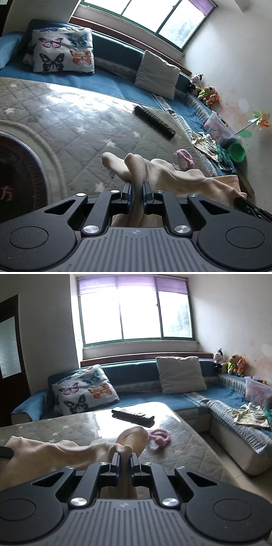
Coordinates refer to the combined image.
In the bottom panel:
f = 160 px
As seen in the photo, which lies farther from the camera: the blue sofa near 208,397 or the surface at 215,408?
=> The blue sofa near 208,397 is further away.
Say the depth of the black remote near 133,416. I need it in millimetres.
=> About 519mm.
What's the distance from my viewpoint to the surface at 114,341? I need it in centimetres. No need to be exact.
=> It's about 250cm away.
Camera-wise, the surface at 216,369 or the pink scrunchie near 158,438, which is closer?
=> It's the pink scrunchie near 158,438.
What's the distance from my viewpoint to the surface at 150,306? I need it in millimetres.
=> Maybe 2376mm.
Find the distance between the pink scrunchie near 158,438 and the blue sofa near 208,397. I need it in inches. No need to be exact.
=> Around 57in.
